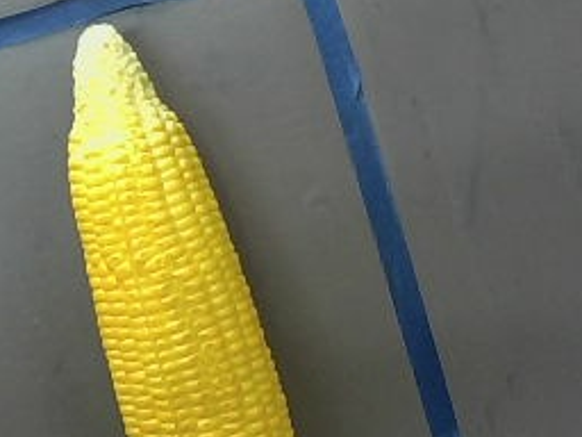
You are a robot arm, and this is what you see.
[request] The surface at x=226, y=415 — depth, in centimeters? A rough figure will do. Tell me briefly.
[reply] Its depth is about 32 centimetres.
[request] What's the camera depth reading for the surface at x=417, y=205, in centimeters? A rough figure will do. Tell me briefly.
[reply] 35 centimetres, roughly.
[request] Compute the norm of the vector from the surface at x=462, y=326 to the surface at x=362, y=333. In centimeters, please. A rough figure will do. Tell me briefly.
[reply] Roughly 3 centimetres in a straight line.
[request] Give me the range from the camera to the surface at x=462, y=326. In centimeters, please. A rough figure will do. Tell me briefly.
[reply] Looks like 36 centimetres.
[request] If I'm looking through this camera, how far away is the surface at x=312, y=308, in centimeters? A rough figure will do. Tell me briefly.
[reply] Somewhere near 36 centimetres.
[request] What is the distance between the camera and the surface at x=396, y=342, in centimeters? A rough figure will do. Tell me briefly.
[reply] 36 centimetres, roughly.
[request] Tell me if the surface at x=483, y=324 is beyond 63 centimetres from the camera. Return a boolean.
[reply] false
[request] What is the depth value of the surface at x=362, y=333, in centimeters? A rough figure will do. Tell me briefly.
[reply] Looks like 36 centimetres.
